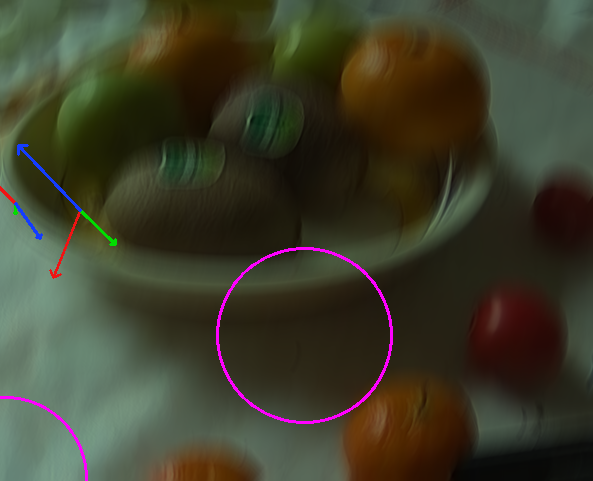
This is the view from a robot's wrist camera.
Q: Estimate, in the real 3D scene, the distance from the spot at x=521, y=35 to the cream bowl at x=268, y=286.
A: Around 358 millimeters.
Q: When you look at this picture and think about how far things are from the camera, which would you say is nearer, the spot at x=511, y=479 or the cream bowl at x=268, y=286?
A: The spot at x=511, y=479.
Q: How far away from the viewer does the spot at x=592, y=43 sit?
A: Around 421 millimeters.
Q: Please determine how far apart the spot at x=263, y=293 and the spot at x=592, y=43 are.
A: Around 370 millimeters.
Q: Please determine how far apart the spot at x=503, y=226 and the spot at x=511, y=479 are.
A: Around 163 millimeters.
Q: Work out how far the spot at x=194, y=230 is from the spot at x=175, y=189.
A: Around 15 millimeters.
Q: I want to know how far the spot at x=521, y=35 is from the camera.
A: Around 439 millimeters.
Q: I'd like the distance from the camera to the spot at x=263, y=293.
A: Around 190 millimeters.
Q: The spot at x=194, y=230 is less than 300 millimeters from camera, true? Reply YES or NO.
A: YES.
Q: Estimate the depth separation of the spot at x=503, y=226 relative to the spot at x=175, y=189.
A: Around 65 millimeters.
